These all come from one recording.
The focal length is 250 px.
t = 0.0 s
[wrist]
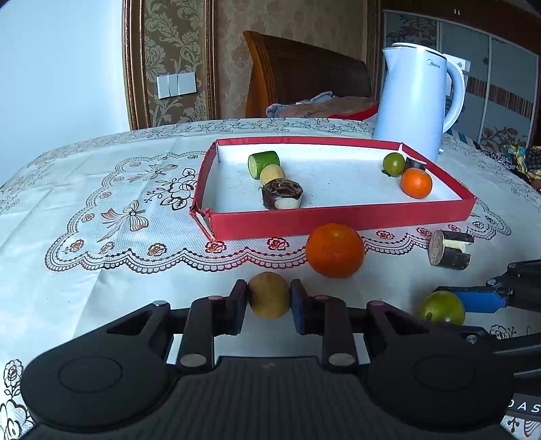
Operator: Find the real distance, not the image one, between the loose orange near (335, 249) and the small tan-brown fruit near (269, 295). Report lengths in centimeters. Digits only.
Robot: 6
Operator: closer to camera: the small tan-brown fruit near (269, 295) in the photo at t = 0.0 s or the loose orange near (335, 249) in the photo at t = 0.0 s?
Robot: small tan-brown fruit
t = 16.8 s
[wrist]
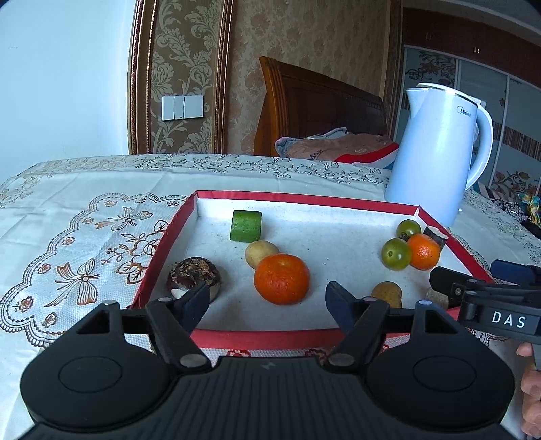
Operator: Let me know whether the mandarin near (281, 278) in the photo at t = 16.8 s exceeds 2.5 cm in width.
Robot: yes
